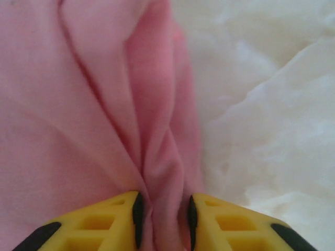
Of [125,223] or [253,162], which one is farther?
[253,162]

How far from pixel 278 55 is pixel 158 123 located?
72 mm

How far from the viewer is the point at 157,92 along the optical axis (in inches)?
3.97

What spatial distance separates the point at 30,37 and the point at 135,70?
0.063m

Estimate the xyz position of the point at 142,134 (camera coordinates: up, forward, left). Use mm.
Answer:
(-3, 101, 10)

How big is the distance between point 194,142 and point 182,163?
0.042ft

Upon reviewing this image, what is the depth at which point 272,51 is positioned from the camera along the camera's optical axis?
106 mm

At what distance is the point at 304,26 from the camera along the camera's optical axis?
10.5cm

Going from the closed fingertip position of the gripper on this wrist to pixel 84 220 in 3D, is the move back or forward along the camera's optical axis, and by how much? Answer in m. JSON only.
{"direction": "back", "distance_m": 0.025}

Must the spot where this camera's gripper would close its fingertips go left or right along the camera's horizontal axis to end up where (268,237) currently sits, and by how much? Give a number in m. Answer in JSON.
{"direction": "right", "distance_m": 0.029}

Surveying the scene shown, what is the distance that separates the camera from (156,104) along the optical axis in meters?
0.101

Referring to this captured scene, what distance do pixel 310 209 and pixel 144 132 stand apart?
0.094 metres

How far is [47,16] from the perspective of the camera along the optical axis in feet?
0.360

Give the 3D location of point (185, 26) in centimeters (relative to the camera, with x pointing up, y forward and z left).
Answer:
(5.4, 11.1, -1.1)

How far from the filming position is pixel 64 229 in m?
0.061

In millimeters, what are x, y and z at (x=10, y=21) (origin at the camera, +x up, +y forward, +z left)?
(60, 115, 86)

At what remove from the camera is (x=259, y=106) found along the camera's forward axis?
0.351 feet

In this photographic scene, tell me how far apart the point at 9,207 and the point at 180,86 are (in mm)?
116

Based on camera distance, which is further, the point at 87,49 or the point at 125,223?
the point at 87,49

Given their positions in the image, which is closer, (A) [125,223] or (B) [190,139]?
(A) [125,223]

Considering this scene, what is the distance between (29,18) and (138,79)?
72 millimetres

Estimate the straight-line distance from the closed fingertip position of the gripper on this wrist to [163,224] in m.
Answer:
0.011

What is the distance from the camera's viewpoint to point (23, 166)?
0.374ft

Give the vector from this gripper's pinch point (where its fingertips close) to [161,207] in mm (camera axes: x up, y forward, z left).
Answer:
(-3, 2, 2)

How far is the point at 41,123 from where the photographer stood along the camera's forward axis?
0.111 m
